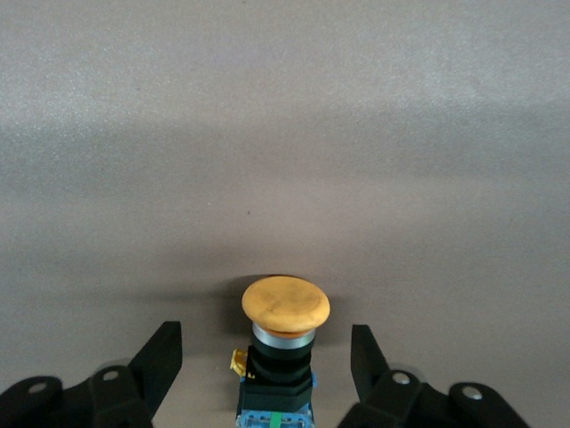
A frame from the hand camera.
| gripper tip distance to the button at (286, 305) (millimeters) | 32 |
